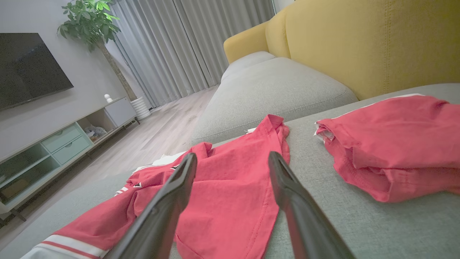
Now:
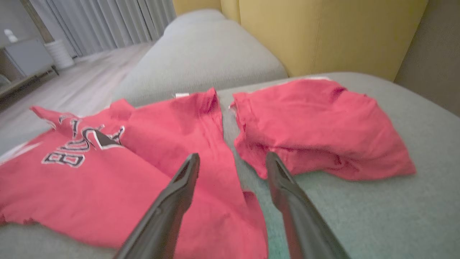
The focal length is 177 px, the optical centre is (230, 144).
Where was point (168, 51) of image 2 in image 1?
[232, 93]
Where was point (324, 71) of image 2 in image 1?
[401, 87]
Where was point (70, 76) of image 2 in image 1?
[148, 124]
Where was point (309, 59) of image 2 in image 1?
[381, 78]
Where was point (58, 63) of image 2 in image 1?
[139, 114]
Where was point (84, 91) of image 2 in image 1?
[160, 135]
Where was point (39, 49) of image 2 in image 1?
[127, 105]
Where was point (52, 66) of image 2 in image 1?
[135, 117]
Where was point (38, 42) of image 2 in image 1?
[126, 100]
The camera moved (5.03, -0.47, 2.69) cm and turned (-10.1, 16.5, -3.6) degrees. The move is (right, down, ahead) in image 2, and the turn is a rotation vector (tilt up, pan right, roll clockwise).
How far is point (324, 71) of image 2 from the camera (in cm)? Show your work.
In image 1: (401, 87)
Lens distortion: too large to triangulate
Depth by eye: about 48.0 cm
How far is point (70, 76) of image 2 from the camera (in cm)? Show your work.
In image 1: (148, 124)
Lens distortion: too large to triangulate
Depth by eye: about 208.8 cm
